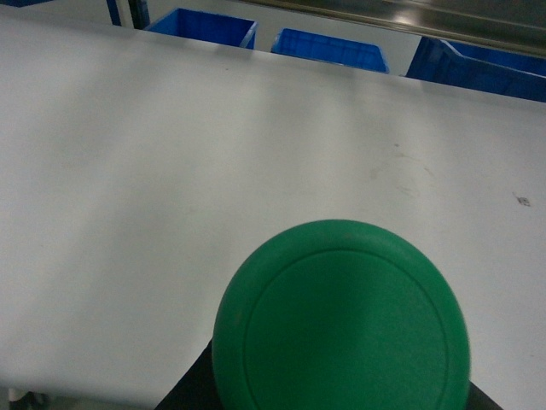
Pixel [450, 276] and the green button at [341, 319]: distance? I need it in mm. 288 mm.
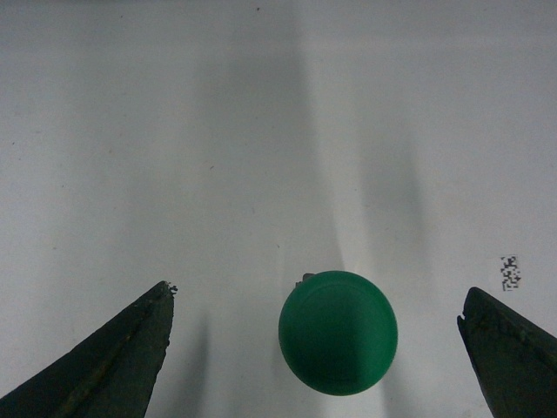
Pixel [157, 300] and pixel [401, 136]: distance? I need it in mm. 175 mm.
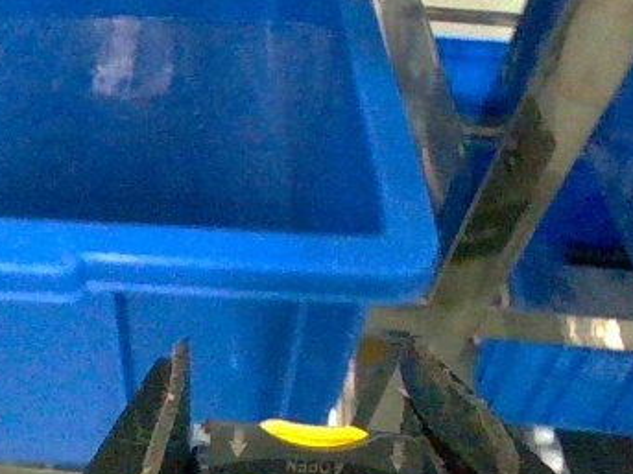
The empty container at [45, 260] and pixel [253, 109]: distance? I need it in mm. 387 mm.
